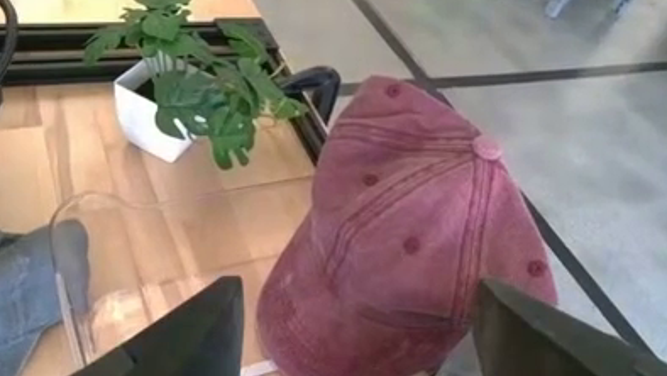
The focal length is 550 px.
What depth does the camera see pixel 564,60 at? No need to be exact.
298 centimetres

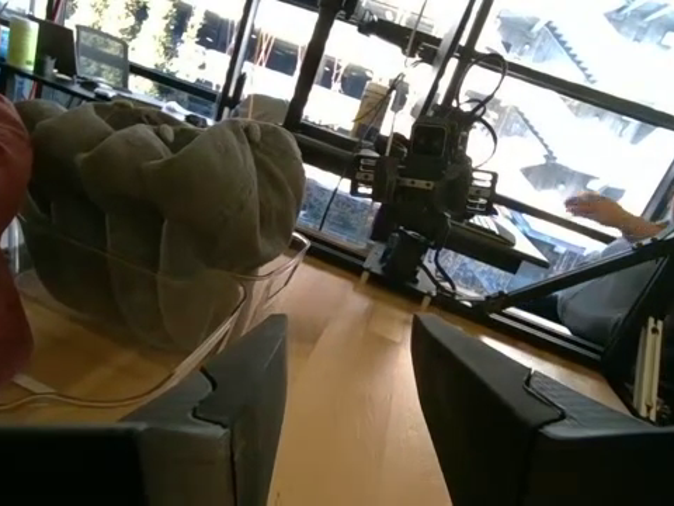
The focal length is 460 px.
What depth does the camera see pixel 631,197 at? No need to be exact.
287 centimetres

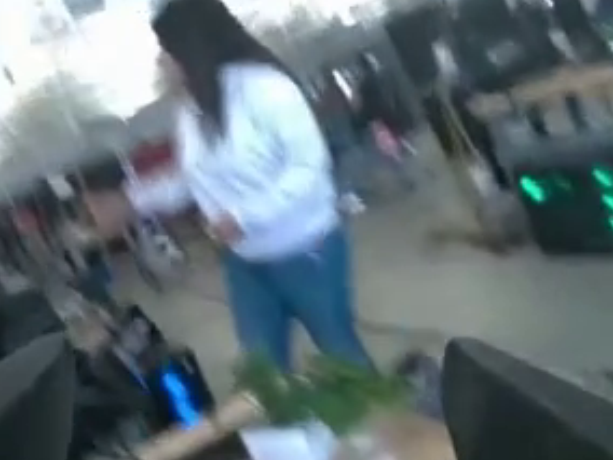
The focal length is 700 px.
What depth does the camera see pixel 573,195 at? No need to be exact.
367 centimetres

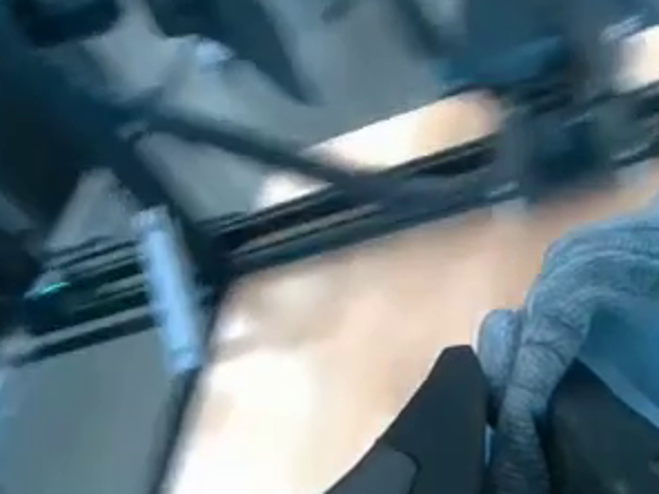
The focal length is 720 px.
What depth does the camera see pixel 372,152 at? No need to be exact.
80 centimetres

